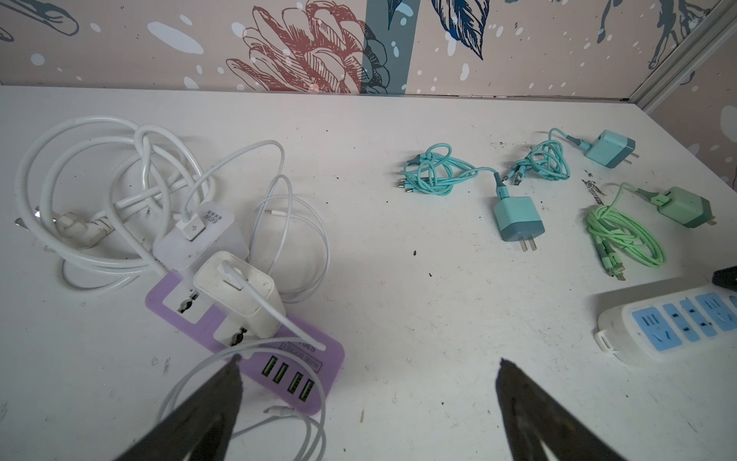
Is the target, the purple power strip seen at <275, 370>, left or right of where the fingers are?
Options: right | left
left

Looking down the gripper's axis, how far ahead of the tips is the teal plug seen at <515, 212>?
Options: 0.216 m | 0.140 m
0.216 m

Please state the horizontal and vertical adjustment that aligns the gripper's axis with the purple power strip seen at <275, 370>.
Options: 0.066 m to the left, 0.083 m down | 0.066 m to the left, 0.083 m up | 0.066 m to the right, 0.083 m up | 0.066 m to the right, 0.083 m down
0.066 m to the left, 0.083 m down

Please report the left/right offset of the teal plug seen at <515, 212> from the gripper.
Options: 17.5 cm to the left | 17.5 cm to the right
17.5 cm to the right

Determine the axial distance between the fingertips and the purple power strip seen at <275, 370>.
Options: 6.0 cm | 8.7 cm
6.0 cm

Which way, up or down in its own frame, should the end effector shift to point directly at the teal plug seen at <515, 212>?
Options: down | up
down

